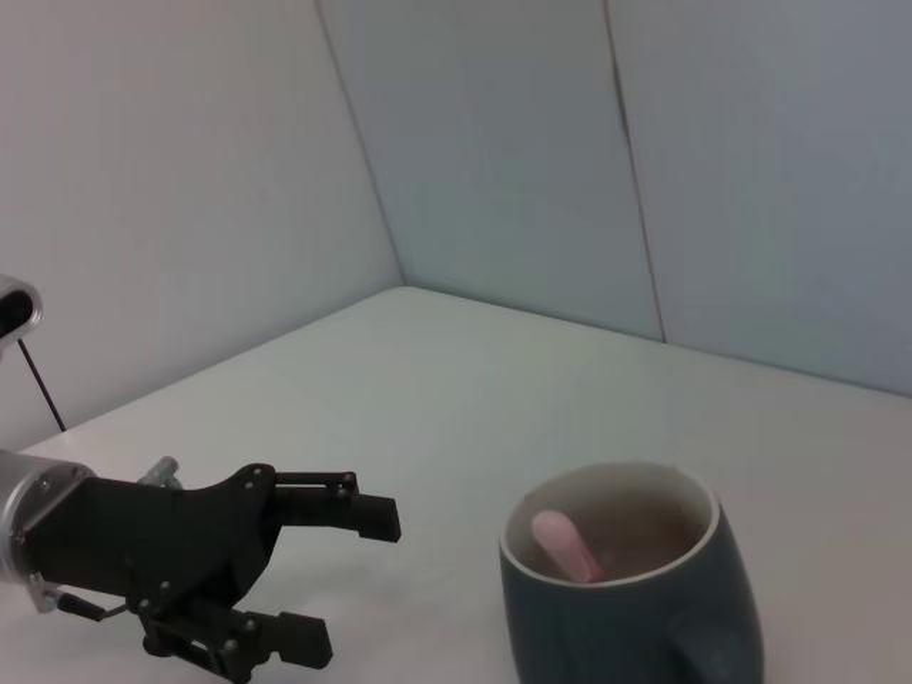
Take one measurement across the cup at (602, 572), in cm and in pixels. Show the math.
True size ≈ 8.5 cm
Opposite edges: (502, 572), (745, 572)
Size in the image = 745 − 502 = 243 px
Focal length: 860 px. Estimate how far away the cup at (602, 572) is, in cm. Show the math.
Distance = focal length × true size ÷ size in the image = 860 × 8.5 ÷ 243 = 30.1 cm
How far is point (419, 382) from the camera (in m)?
0.690
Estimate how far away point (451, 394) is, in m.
0.655
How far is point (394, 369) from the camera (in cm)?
72.9
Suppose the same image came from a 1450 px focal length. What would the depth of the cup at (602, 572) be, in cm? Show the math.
Distance = focal length × true size ÷ size in the image = 1450 × 8.5 ÷ 243 = 50.7 cm
